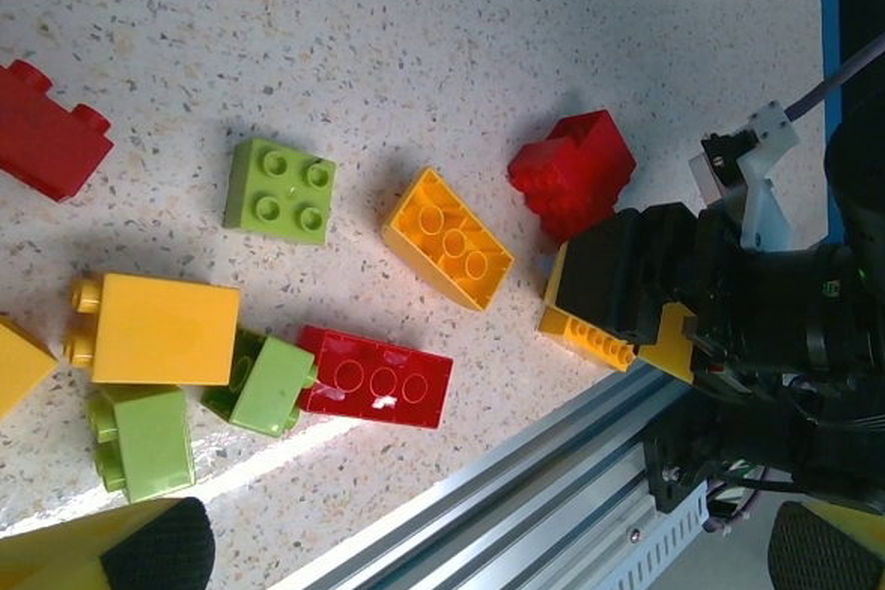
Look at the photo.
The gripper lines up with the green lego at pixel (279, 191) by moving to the left.
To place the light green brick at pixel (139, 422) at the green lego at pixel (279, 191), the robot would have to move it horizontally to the right in the image.
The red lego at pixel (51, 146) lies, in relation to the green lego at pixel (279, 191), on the left side of it in the image.
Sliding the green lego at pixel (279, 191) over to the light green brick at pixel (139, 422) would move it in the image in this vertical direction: down.
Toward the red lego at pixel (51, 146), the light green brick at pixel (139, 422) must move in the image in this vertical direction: up.
